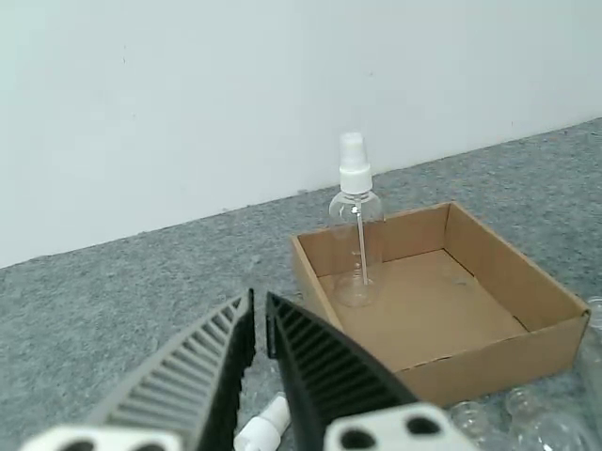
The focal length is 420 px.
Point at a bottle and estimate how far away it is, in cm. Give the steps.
Pixel: (356, 211)
Endpoints: (330, 219), (383, 219)
Apparent size = 383 − 330 = 53 px
True size ≈ 4.2 cm
Distance from the camera = focal length × true size / apparent size = 420 × 4.2 / 53 = 33.3 cm
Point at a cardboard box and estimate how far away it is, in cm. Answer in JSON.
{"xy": [467, 319], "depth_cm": 34.0}
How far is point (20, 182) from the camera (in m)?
0.432
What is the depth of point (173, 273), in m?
0.428
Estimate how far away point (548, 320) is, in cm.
29.8
